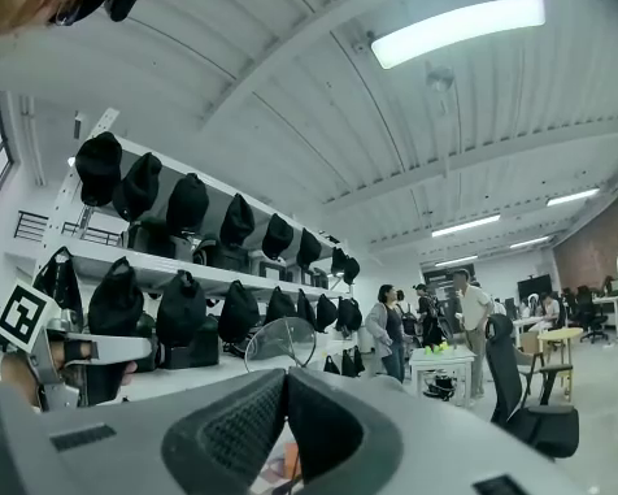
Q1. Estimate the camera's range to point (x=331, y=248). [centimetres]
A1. 161.5 cm

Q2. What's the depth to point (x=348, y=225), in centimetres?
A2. 355.0 cm

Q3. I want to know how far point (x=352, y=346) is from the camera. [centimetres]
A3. 151.4 cm

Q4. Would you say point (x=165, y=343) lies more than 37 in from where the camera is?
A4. no

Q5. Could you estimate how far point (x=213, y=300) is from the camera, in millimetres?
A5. 1254 mm

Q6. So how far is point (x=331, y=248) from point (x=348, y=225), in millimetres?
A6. 2047 mm

